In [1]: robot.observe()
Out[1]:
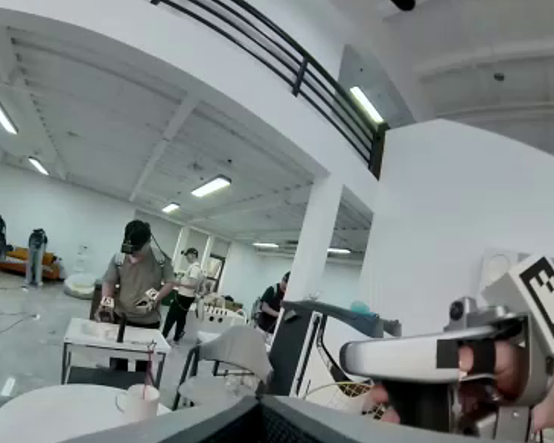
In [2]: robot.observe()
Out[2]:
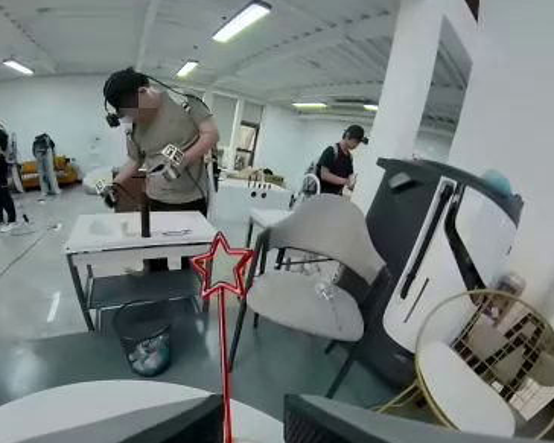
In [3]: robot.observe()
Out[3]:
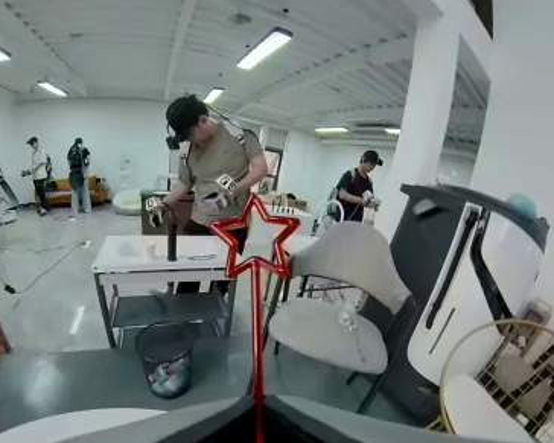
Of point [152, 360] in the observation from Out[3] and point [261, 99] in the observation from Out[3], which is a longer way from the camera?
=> point [261, 99] in the observation from Out[3]
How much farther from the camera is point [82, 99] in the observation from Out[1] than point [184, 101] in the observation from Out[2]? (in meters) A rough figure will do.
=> 1.0 m
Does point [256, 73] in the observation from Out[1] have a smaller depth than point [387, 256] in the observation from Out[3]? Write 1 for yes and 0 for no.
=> 0
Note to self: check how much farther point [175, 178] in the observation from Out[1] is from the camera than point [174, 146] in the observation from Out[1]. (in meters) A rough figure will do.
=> about 1.1 m
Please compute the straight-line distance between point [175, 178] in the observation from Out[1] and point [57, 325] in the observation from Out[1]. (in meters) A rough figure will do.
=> about 3.2 m
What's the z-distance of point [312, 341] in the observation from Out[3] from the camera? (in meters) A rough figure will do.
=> about 0.7 m
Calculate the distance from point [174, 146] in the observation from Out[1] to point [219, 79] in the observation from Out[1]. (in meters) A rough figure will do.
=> about 1.7 m
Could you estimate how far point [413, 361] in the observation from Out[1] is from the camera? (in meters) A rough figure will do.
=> about 0.1 m
